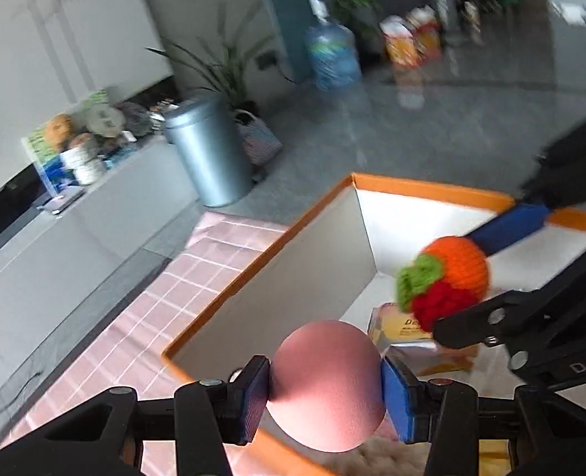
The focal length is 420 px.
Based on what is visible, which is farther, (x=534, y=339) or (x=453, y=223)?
(x=453, y=223)

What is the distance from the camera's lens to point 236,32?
76.03 inches

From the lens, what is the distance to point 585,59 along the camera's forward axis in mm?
1873

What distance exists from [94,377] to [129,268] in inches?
43.27

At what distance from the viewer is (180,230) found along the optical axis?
5.007 ft

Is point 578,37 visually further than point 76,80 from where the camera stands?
Yes

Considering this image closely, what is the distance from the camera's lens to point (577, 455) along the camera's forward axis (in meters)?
0.053

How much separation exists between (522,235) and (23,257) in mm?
1397

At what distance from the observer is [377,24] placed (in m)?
2.304

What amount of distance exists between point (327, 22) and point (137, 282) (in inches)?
69.35

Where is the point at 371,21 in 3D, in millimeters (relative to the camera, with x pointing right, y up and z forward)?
(460, 1357, 2288)

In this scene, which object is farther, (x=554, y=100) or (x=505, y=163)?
(x=554, y=100)

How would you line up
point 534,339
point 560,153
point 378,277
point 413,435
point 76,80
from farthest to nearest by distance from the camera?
point 76,80, point 378,277, point 560,153, point 534,339, point 413,435

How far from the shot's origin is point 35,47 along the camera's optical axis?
4.057ft

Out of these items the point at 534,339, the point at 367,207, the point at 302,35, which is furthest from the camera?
the point at 302,35

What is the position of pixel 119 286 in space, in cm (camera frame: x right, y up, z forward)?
(-61.4, -16.0, 135.8)

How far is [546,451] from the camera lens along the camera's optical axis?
0.188ft

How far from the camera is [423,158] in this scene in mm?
1399

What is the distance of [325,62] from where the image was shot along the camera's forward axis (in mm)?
2222

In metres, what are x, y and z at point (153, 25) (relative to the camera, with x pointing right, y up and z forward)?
(-0.634, 0.951, 1.596)

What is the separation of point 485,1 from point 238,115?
145.78 inches

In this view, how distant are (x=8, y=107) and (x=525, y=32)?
338.1 centimetres

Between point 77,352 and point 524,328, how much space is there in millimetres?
1313
